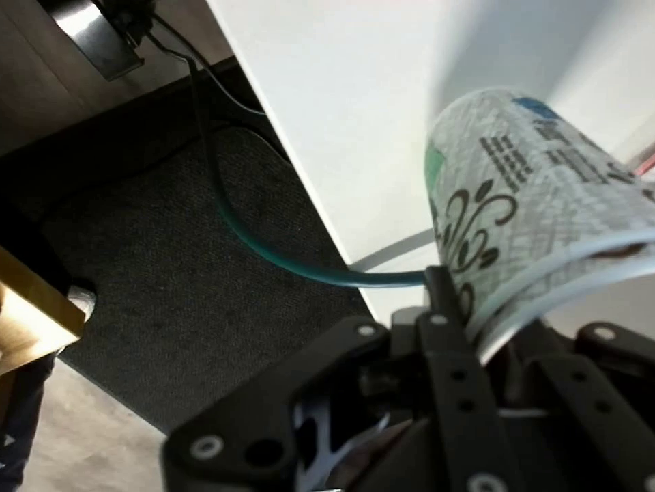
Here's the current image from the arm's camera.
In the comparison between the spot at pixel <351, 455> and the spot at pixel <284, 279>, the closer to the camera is the spot at pixel <351, 455>.
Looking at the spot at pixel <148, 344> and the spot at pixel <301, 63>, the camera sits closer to the spot at pixel <301, 63>.
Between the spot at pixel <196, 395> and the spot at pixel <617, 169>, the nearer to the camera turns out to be the spot at pixel <617, 169>.
